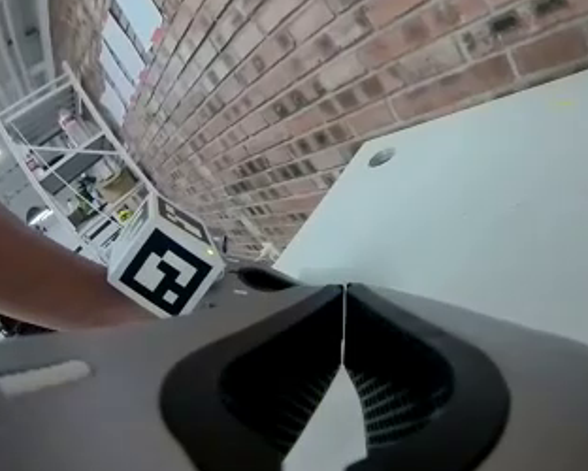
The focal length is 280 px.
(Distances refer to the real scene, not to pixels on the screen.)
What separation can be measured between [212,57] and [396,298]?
83.1cm

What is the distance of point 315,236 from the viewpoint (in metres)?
0.455

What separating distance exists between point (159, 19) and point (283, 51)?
51.0 cm

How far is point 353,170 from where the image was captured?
0.537 meters

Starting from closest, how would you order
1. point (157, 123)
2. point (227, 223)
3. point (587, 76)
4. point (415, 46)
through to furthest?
1. point (587, 76)
2. point (415, 46)
3. point (157, 123)
4. point (227, 223)

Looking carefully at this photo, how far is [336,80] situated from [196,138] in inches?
29.71

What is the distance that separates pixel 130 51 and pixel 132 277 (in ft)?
3.887

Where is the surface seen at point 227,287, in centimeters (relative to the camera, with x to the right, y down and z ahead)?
(-5.8, 4.6, 25.8)

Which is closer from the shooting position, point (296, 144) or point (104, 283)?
point (104, 283)

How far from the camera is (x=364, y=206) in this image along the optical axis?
0.422 meters

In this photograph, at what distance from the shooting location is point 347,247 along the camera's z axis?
0.380 m

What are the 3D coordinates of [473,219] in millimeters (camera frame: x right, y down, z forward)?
(182, -8, 260)

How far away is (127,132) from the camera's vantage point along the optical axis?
166.1 centimetres

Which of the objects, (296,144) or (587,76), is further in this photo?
(296,144)

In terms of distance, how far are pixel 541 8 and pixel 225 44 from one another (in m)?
0.702

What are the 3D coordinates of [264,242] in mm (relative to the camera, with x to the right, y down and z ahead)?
(-146, 35, 1481)

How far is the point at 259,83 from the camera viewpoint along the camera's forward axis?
66.7cm

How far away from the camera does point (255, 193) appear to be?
1.135 m

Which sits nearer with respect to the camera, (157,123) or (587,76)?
(587,76)

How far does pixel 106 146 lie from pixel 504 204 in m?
2.377

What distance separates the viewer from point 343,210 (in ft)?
1.494

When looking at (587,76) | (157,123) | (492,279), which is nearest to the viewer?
(492,279)

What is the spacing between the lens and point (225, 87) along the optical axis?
2.491ft
